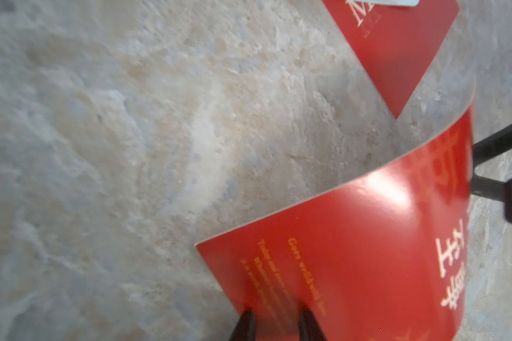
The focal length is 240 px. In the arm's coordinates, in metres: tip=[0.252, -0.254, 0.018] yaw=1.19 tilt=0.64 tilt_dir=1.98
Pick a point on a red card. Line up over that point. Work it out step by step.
Red card: pixel (358, 255)
Where the gripper would land: (277, 318)
Error right in the image ~ 0.026 m
Error up in the image ~ 0.024 m
Image right, in the arm's axes = (cos(yaw), sin(yaw)) = (cos(1.19), sin(1.19)) = (0.372, 0.928)
Image up, in the arm's axes = (-sin(yaw), cos(yaw)) = (-0.928, 0.372)
Move = error right * image right + error up * image up = 0.026 * (0.372, 0.928) + 0.024 * (-0.928, 0.372) = (-0.013, 0.033) m
Target = tip + move = (0.252, -0.254) + (-0.013, 0.033) = (0.239, -0.221) m
Distance to move = sqrt((-0.013)**2 + 0.033**2) = 0.035 m
Lined up before the move (within 0.02 m)? 0.035 >= 0.02, so no
